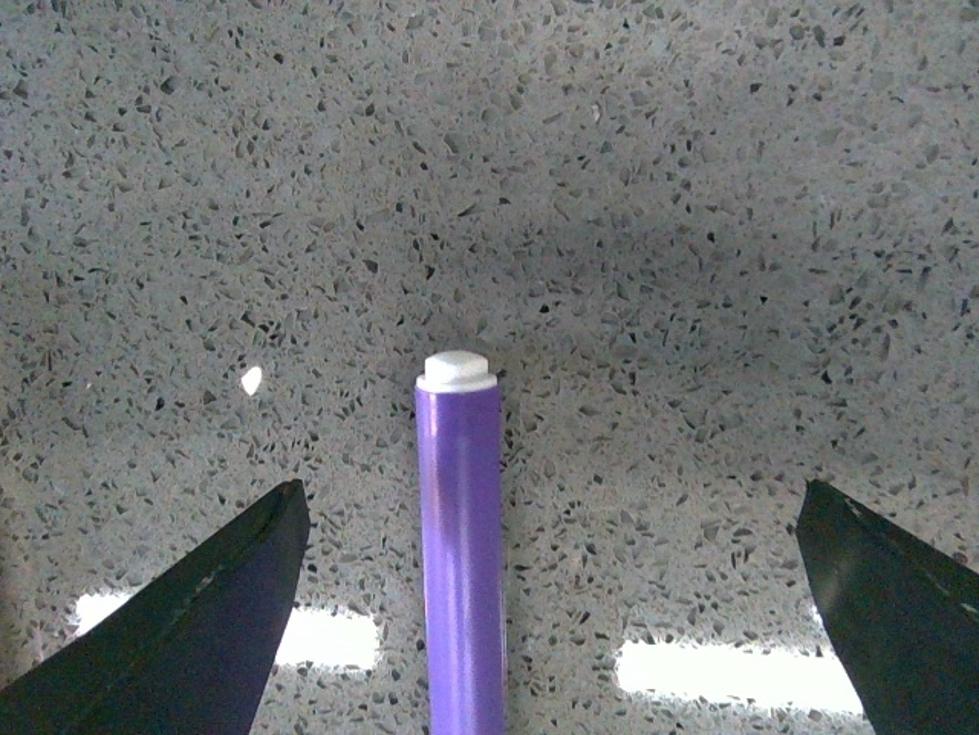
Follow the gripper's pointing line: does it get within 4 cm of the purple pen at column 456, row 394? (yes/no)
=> yes
